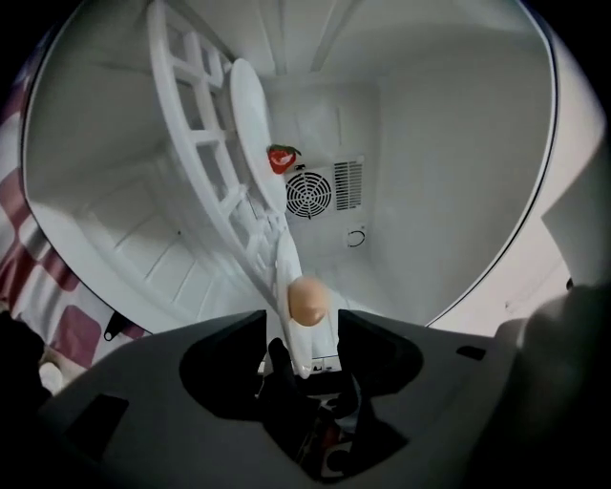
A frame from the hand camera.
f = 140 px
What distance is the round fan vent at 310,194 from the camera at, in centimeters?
22.5
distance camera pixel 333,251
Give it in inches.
12.9
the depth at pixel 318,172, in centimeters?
20.8
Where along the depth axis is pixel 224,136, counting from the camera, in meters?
0.063
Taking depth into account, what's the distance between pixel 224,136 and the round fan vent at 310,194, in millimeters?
172
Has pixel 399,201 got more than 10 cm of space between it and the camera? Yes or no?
Yes
